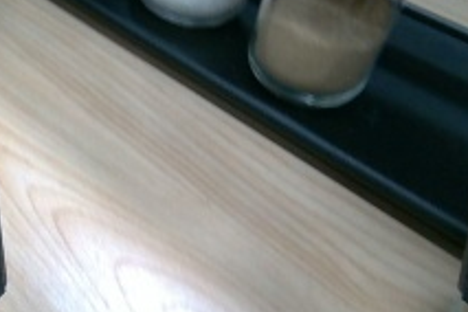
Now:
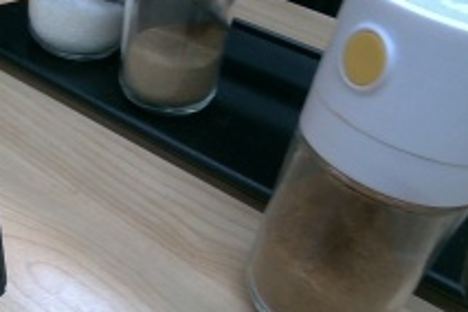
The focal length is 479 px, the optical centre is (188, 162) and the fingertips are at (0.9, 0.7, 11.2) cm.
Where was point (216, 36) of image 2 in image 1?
[383, 10]
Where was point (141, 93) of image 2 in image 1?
[277, 75]
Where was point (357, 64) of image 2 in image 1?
out of view
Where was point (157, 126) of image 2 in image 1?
[299, 119]
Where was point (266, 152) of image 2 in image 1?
[444, 168]
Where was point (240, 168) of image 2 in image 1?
[410, 185]
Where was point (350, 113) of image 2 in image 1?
out of view
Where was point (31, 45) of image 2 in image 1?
[135, 3]
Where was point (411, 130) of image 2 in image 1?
out of view
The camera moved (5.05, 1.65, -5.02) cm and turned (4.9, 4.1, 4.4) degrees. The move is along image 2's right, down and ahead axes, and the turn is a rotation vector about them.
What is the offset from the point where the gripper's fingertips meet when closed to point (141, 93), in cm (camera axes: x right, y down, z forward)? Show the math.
Same point in image 1: (277, 75)
Lens distortion: small
With the camera's turn undone = (277, 75) rotated by (-4.9, -4.1, -4.4) degrees = (236, 112)
Parallax in x = 236 - 141 = 95 px
Pixels from centre = 236 - 188 = 48 px
Depth = (focal length × move right - pixels from centre × move ahead) / parallax = (479 × 5.05 - 48 × (-5.02)) / 95 = (2418.95 - (-240.96)) / 95 = 2659.91 / 95 = 28.0 cm
Right of the camera = (x - centre x) × depth / focal length = (141 - 188) × 28.0 / 479 = -2.7 cm
Down from the camera = (y - centre y) × depth / focal length = (93 - 162) × 28.0 / 479 = -4.0 cm
Offset = (right, down, depth) - fingertips = (-2.7, -4.0, 28.0) - (0.9, 0.7, 11.2) = (-3.6, -4.7, 16.8) cm
Between the fingers? no
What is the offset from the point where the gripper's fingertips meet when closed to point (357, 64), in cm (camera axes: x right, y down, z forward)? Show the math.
Same point in image 1: out of view, so can't triangulate
Depth by eye ≈ 12.4 cm
Right of the camera = (x - centre x) × depth / focal length = (357 - 188) × 12.4 / 479 = 4.4 cm
Down from the camera = (y - centre y) × depth / focal length = (64 - 162) × 12.4 / 479 = -2.5 cm
Offset = (right, down, depth) - fingertips = (4.4, -2.5, 12.4) - (0.9, 0.7, 11.2) = (3.5, -3.2, 1.2) cm
Between the fingers? no
